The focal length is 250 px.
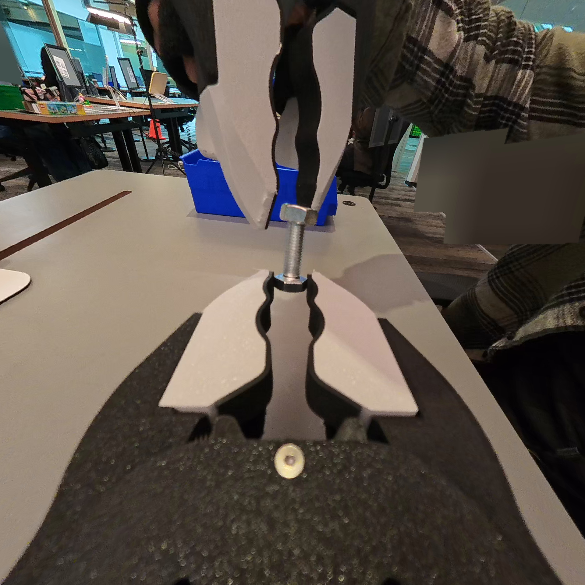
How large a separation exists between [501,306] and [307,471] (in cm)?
40.7

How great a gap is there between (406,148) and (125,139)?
14.891ft

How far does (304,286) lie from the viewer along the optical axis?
5.13 inches

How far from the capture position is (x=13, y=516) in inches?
5.50

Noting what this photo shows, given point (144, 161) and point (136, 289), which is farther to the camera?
point (144, 161)

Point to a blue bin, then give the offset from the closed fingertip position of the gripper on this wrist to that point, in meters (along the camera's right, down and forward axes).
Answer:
(211,187), offset (-0.152, -0.189, 0.321)

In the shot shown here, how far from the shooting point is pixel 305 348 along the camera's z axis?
0.254 m

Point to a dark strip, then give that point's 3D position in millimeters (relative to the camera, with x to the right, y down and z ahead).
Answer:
(63, 221), at (-394, -122, 423)

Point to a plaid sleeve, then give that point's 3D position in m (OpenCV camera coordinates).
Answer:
[474, 79], at (0.173, -0.202, 0.232)

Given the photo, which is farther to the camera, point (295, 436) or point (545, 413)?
point (545, 413)

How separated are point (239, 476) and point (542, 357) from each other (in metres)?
0.358

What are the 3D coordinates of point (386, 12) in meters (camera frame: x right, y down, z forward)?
(0.067, -0.201, 0.176)

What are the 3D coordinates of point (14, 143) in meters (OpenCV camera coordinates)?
(-2.190, -1.172, 1.933)

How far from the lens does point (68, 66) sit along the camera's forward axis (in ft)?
7.875

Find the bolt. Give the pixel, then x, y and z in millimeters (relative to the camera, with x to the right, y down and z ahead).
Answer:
(293,250), at (1, -21, 125)

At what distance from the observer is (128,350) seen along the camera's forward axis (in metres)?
0.233

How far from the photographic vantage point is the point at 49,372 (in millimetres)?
209

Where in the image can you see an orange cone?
(152, 130)

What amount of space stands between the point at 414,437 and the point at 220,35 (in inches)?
5.23

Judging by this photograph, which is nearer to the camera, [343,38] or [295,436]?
[343,38]

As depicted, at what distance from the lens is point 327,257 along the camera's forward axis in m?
0.407

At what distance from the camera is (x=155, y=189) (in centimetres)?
59.6

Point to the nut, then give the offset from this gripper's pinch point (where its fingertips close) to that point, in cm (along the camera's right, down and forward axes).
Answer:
[289,281], offset (0.0, 0.4, -1.7)
